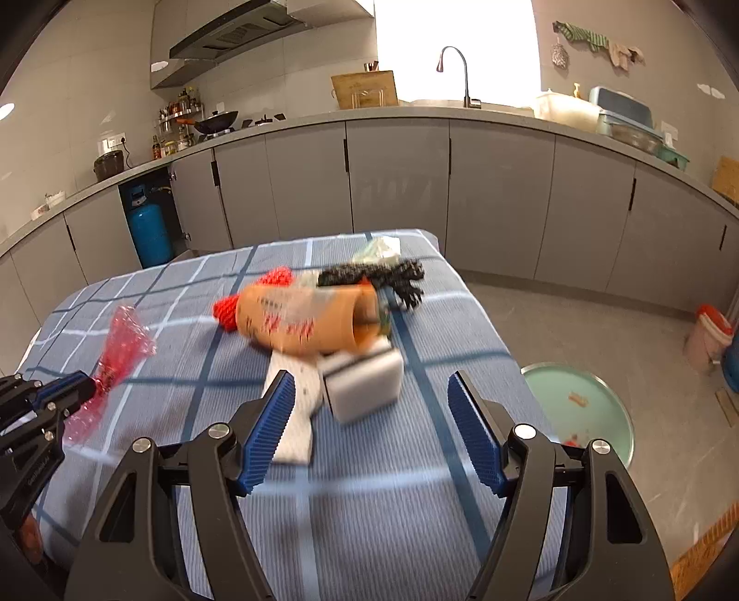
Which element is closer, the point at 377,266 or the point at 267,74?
the point at 377,266

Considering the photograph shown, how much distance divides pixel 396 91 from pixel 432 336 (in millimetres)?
1521

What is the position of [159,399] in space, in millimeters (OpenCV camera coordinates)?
(-211, 96, 215)

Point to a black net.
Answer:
(384, 278)

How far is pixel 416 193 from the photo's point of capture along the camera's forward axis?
43.41 inches

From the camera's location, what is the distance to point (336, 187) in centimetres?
119.2

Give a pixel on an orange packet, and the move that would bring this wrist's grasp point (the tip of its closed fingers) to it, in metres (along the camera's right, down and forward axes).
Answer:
(305, 324), offset (-0.052, -0.020, 0.089)

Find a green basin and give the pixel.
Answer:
[614,416]

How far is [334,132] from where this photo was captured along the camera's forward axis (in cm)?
104.7

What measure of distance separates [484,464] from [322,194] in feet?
4.30

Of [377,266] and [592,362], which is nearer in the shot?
[377,266]

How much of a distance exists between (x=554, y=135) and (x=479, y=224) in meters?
0.51

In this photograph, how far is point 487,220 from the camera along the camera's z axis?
1070mm

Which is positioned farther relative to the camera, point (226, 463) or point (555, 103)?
point (555, 103)

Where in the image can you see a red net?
(231, 310)

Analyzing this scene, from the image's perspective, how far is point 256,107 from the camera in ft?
5.08

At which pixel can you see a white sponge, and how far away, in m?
(365, 384), 0.189 m

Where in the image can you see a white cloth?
(296, 416)

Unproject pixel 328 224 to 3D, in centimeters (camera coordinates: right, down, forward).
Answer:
(-20.1, -37.2, 131.6)

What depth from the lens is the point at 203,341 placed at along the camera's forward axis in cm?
28.9

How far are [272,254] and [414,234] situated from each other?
258 mm

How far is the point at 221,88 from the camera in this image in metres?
1.50

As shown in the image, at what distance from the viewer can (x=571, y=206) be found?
0.90 m
